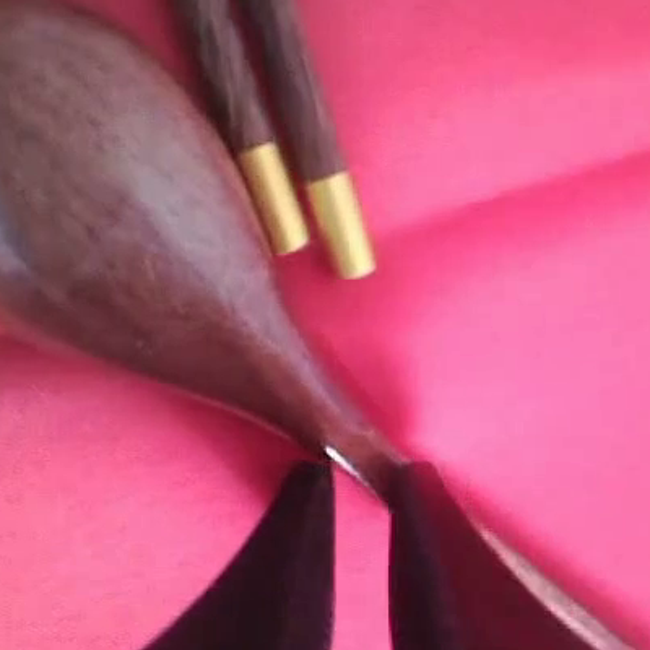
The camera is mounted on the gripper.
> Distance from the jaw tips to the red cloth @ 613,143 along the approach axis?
About 29 mm
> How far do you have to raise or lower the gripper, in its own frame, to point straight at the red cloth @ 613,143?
Up 52 mm
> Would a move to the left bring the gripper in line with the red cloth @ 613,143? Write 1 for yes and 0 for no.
0
